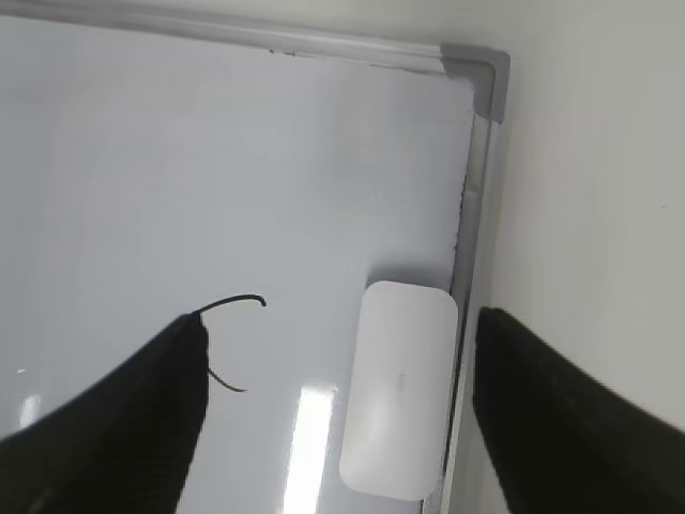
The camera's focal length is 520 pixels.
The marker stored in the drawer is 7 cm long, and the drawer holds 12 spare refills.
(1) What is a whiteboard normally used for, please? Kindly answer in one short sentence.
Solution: It is used for writing or drawing with markers that can be wiped off.
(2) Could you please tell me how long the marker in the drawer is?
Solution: 7 cm long
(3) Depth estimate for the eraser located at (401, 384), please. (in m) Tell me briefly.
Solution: Depth: 0.359 m.
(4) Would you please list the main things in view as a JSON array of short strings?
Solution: ["whiteboard", "grey board frame", "grey corner piece", "white rounded rectangular block", "black curved marks", "dark gripper fingers"]
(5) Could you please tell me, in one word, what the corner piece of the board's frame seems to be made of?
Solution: Plastic
